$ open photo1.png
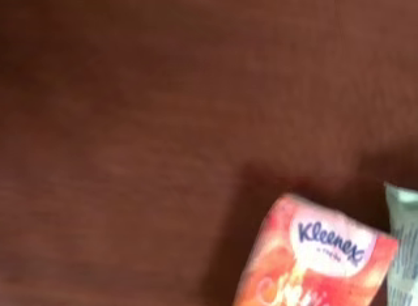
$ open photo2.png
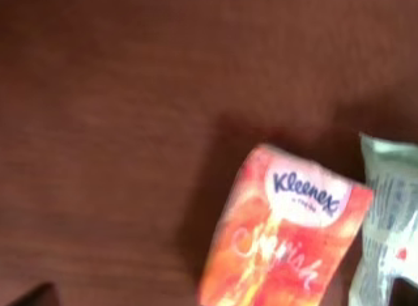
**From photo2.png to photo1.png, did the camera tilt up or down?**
up

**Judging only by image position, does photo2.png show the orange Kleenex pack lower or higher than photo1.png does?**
higher

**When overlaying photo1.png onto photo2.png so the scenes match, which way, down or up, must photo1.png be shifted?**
up

